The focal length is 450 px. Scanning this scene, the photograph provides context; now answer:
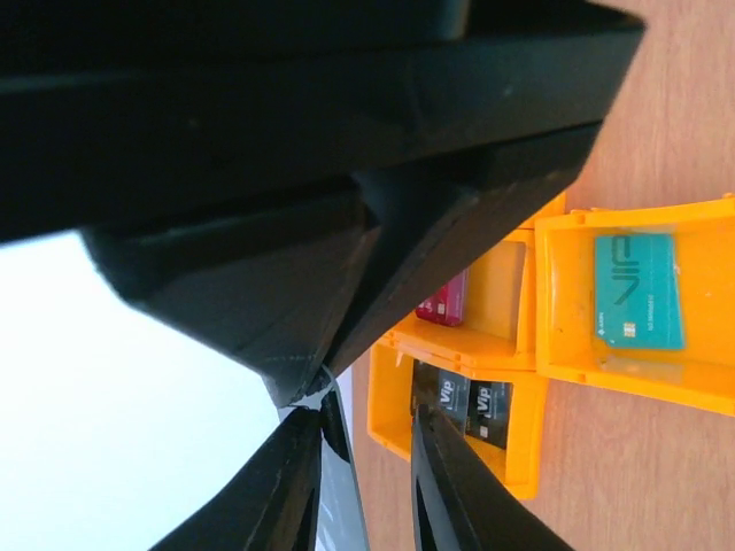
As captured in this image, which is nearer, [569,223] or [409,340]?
[569,223]

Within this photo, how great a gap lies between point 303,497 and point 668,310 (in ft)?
1.14

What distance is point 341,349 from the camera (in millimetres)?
79

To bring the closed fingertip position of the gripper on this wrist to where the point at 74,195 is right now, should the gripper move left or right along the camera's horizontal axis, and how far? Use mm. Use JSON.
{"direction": "left", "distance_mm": 16}

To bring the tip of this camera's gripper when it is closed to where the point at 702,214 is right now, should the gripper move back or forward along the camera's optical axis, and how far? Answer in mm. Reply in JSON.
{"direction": "forward", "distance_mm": 159}

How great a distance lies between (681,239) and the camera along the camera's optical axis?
32.5cm

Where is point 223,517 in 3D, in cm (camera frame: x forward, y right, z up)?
(5.5, -1.7, -3.0)

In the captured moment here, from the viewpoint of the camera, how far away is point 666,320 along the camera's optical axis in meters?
0.33

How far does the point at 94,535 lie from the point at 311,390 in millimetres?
516

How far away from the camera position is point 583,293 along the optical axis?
36.8 cm

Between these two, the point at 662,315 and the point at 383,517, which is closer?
the point at 662,315

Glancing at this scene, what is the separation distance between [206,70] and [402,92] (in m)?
0.01

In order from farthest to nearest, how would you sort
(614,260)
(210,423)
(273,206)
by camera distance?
1. (210,423)
2. (614,260)
3. (273,206)

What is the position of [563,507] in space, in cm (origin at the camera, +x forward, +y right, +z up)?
(40.6, 18.2, -21.5)

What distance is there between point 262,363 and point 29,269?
466mm

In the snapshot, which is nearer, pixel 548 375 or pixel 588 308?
pixel 548 375

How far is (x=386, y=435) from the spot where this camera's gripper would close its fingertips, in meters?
0.41

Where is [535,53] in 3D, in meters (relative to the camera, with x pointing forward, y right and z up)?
(0.034, 0.013, 0.017)

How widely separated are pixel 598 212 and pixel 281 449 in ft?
0.95

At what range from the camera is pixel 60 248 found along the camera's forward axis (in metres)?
0.43

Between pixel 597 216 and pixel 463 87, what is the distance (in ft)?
1.00

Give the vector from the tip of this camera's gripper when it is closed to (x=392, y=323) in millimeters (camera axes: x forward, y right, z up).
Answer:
(-19, 4, 25)

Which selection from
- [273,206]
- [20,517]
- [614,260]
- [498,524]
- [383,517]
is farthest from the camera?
[383,517]

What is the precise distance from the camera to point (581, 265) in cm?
36.4

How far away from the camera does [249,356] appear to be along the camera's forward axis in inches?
2.19

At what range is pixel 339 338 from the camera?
0.08 meters

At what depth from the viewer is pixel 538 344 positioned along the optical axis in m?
0.34
